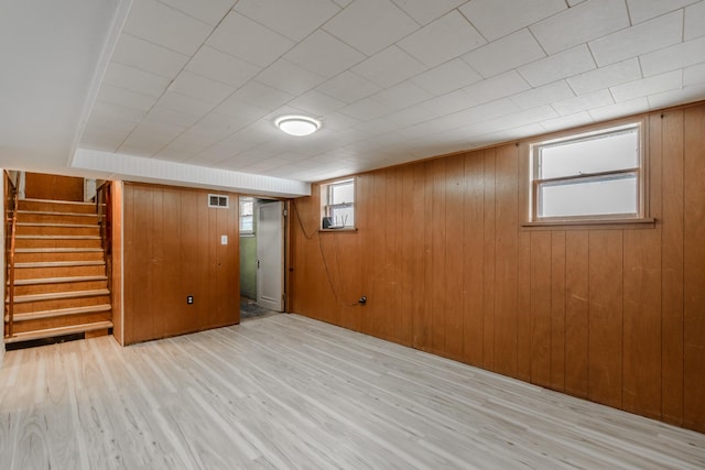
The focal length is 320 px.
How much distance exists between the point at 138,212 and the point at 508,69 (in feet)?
14.9

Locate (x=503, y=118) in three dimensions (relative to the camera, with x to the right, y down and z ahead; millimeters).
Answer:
(1267, -977, 2691)

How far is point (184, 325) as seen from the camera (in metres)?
4.69

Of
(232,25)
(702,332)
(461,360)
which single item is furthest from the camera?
(461,360)

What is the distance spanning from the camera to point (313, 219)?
560 cm

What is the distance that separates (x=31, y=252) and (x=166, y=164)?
103 inches

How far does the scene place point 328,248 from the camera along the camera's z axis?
530cm

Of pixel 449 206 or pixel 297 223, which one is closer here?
pixel 449 206

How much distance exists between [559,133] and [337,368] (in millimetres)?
3207

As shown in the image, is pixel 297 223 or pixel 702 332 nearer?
pixel 702 332

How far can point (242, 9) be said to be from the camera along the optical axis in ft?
4.69

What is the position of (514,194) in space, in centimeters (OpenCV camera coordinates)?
(166, -42, 328)

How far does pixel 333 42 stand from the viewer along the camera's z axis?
5.50 feet

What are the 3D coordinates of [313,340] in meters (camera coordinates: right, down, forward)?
(-0.54, 1.46, 4.43)

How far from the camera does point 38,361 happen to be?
3.61 metres

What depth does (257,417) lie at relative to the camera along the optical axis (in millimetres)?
2523

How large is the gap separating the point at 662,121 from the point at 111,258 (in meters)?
6.52

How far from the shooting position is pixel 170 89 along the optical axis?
2176mm

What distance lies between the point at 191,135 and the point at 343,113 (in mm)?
1582

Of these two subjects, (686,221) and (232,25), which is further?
(686,221)

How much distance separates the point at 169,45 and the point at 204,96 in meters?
0.62

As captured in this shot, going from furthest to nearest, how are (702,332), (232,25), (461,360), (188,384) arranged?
(461,360) → (188,384) → (702,332) → (232,25)

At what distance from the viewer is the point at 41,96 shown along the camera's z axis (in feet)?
6.11
